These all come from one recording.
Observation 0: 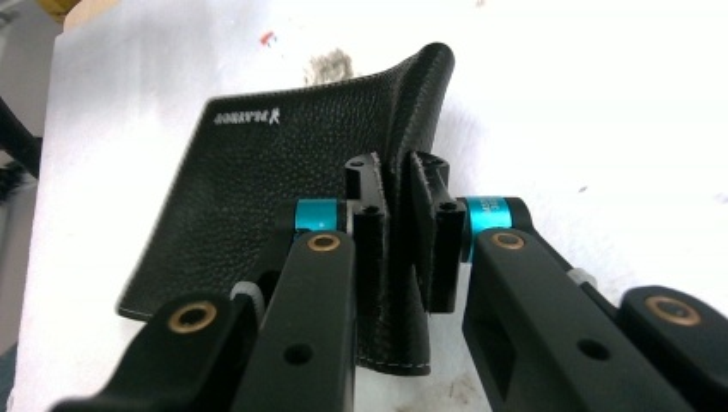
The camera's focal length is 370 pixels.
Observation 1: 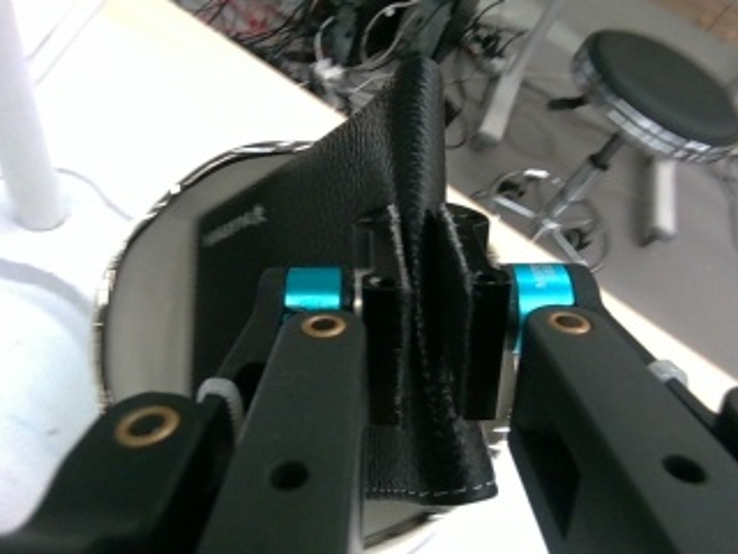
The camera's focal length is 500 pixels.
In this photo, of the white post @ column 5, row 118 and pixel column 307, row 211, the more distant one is the white post @ column 5, row 118.
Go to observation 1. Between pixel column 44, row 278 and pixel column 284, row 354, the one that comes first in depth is pixel column 284, row 354.
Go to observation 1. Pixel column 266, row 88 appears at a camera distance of 36.5 cm.
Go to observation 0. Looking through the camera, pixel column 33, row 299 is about 16.1 cm away.
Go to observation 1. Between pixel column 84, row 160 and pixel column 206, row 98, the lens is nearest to pixel column 84, row 160.
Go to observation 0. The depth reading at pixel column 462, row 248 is 8.7 cm.
